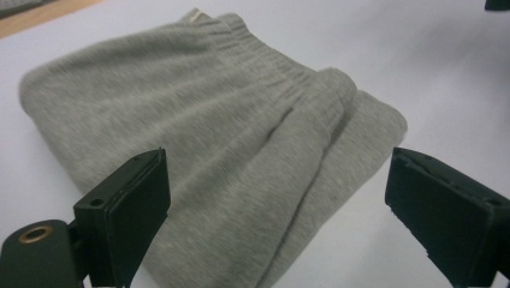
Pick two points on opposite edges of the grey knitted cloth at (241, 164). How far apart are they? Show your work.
True size ≈ 19.8 cm
Edge pixels: (106, 42), (315, 231)
Size in the image = √((315 - 106)² + (231 - 42)²) = 282 px
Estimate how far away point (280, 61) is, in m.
0.214
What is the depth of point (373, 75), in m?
0.252
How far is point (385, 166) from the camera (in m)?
0.191
